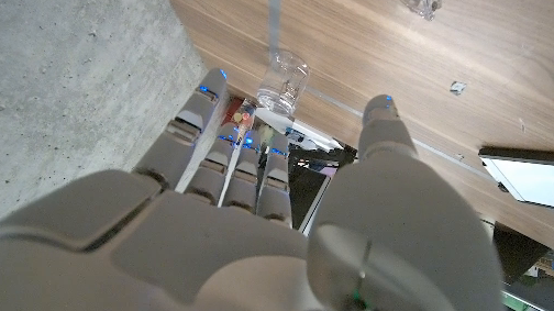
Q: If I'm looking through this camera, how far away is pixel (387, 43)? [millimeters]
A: 298 millimeters or so.
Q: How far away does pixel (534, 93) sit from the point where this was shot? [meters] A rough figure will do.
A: 0.26 meters or so.
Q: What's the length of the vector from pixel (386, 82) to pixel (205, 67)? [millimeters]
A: About 562 millimeters.
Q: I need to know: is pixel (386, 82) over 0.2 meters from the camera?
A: Yes
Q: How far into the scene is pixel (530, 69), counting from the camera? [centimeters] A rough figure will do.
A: Pixel (530, 69) sits about 24 centimeters away.
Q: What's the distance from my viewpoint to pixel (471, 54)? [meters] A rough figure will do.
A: Around 0.25 meters.
